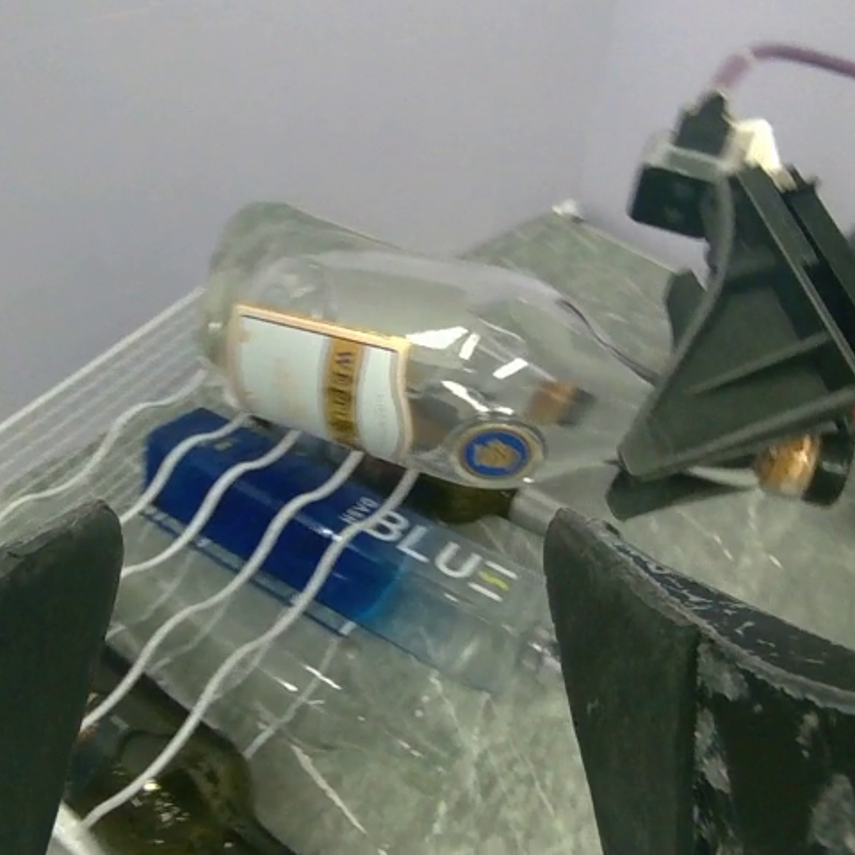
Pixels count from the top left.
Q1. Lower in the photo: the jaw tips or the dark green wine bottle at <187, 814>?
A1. the dark green wine bottle at <187, 814>

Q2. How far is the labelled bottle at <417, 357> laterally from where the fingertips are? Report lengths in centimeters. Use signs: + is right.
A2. +2.6

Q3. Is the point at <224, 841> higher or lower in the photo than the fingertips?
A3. lower

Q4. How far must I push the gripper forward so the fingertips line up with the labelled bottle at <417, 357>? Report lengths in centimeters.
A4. 12.5

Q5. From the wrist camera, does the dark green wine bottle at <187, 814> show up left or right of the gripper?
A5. left

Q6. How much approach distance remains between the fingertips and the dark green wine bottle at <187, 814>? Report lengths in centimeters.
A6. 0.6

